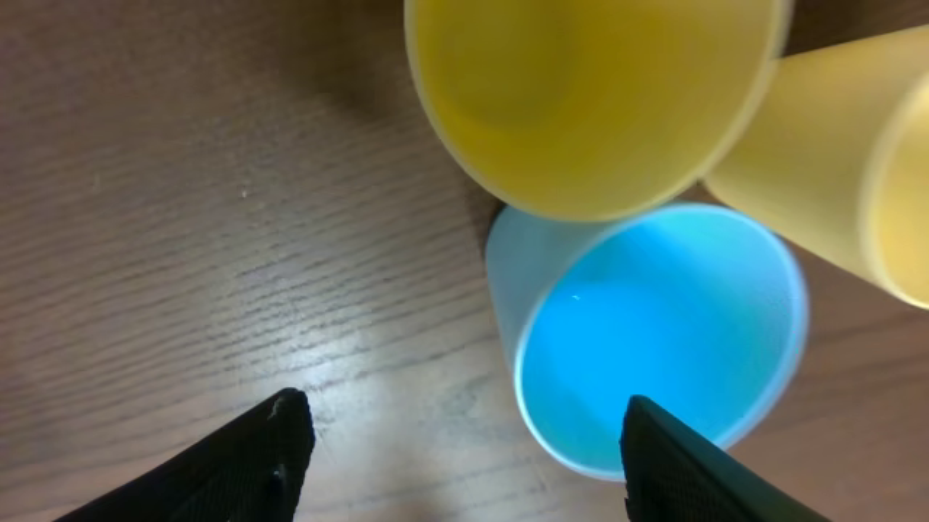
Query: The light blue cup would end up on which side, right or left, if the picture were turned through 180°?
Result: left
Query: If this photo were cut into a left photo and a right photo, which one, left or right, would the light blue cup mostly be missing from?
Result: left
